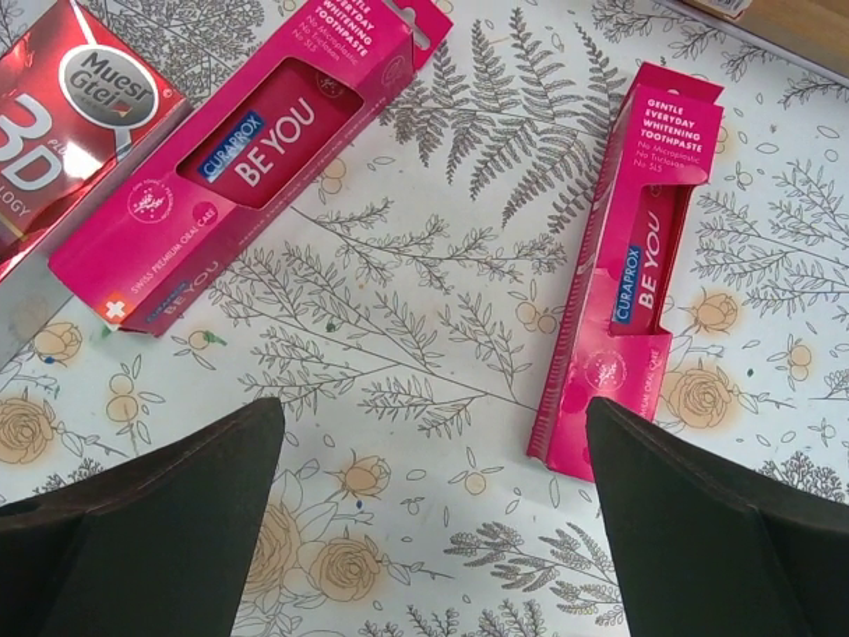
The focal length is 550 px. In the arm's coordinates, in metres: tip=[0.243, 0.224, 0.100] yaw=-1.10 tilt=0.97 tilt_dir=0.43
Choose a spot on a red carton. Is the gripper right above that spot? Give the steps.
Red carton: pixel (81, 108)
Going straight down, the gripper lands at: (423, 405)
Error right in the image ≈ -0.124 m
Error up in the image ≈ 0.106 m
Image right, in the arm's axes = (cos(yaw), sin(yaw)) = (cos(-1.10), sin(-1.10)) = (0.454, -0.891)
Image up, in the arm's axes = (-sin(yaw), cos(yaw)) = (0.891, 0.454)
Move = error right × image right + error up × image up = -0.124 × (0.454, -0.891) + 0.106 × (0.891, 0.454) = (0.038, 0.159) m
Goal = tip + move = (0.243, 0.224) + (0.038, 0.159) = (0.281, 0.383) m
Length of the move = √(0.038² + 0.159²) = 0.163 m
Lined up (within 0.02 m)? 0.163 ≥ 0.02, so no
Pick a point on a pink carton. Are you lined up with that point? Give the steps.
Pink carton: pixel (612, 348)
Going straight down, the gripper lands at: (423, 405)
Error right in the image ≈ 0.070 m
Error up in the image ≈ 0.021 m
Image right, in the arm's axes = (cos(yaw), sin(yaw)) = (cos(-1.10), sin(-1.10)) = (0.454, -0.891)
Image up, in the arm's axes = (-sin(yaw), cos(yaw)) = (0.891, 0.454)
Move = error right × image right + error up × image up = 0.070 × (0.454, -0.891) + 0.021 × (0.891, 0.454) = (0.050, -0.053) m
Goal = tip + move = (0.243, 0.224) + (0.050, -0.053) = (0.293, 0.171) m
Length of the move = √(0.050² + (-0.053)²) = 0.073 m
Lined up (within 0.02 m)? 0.073 ≥ 0.02, so no
